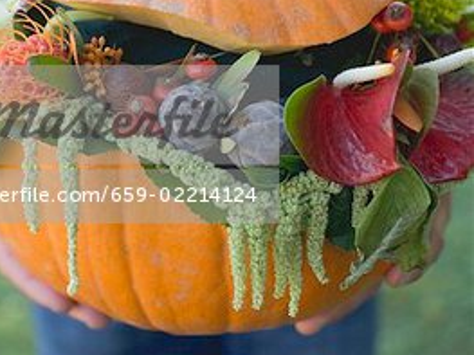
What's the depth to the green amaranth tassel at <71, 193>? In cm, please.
107 centimetres or so.
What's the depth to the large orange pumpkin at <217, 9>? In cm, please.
107 centimetres or so.
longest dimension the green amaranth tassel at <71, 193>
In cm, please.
That's around 13 centimetres.
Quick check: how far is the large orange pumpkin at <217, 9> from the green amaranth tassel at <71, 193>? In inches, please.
That's roughly 6 inches.
